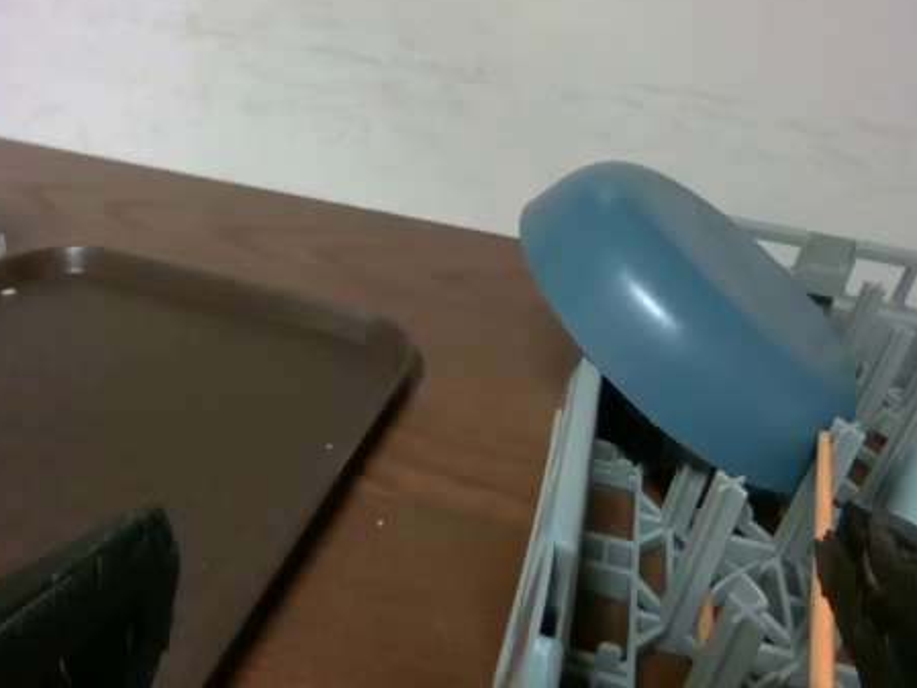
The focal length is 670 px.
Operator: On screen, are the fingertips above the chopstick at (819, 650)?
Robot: Yes.
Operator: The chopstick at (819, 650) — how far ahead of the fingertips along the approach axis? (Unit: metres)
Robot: Roughly 0.079 metres ahead of the tips.
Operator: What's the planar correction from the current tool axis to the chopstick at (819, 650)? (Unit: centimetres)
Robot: Go 10.7 centimetres right and 11.7 centimetres down.
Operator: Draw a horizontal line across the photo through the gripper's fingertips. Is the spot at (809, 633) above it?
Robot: No.
